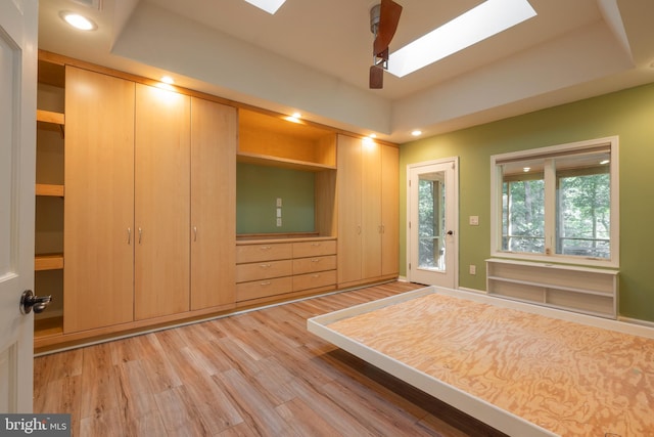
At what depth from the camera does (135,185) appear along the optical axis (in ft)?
8.55

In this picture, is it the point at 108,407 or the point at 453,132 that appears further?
the point at 453,132

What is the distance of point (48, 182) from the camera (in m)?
2.58

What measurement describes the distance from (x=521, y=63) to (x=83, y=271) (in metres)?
4.88

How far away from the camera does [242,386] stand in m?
1.84

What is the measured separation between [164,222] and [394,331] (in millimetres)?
2412

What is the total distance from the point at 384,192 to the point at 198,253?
3194 mm

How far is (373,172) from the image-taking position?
471 centimetres

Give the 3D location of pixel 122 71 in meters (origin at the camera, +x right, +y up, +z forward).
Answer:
(-1.89, 1.36, 2.54)

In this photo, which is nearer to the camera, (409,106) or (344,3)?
(344,3)

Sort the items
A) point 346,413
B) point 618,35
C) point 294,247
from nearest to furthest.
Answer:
point 346,413 < point 618,35 < point 294,247

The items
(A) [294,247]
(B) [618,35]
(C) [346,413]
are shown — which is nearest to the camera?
(C) [346,413]

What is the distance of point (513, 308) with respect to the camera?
2748 mm

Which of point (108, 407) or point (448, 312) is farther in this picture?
point (448, 312)

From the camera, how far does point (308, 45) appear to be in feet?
9.86

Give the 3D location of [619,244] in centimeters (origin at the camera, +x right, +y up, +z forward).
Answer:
(319, -28, 299)

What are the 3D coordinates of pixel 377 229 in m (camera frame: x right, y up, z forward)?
(0.88, -0.20, 4.77)

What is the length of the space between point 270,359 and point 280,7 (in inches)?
119

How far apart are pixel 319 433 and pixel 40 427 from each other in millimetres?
1135

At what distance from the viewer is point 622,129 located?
298 centimetres

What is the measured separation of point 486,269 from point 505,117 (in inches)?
83.2

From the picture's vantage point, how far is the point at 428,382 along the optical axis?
1497 mm

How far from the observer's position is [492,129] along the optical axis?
3.95 meters
